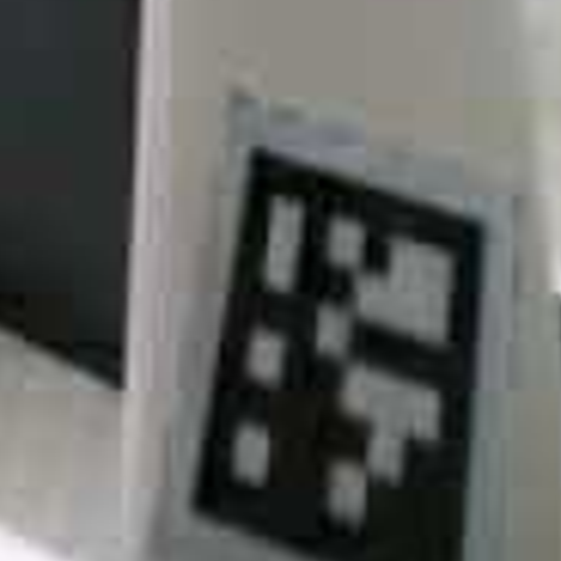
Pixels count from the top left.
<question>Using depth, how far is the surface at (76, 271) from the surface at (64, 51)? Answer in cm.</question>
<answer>3.7 cm</answer>
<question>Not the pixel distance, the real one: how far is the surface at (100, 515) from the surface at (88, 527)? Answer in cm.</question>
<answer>0.3 cm</answer>
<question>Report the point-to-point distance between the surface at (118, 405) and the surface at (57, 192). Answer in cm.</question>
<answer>3.8 cm</answer>
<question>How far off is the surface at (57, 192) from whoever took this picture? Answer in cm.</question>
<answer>21.5 cm</answer>
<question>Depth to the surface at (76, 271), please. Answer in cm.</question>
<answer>22.5 cm</answer>
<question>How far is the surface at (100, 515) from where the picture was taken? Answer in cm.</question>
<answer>22.5 cm</answer>
